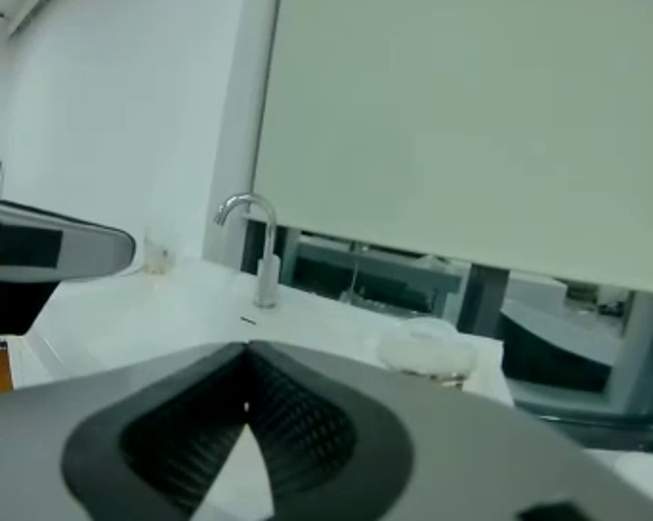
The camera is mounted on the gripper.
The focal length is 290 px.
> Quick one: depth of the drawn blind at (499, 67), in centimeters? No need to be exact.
64 cm
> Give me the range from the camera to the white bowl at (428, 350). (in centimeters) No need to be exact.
49 cm
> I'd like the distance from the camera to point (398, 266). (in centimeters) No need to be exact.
137 cm
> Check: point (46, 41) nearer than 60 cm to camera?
nope
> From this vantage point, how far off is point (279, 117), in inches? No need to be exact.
33 in
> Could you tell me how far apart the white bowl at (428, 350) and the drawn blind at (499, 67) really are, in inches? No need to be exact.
28 in
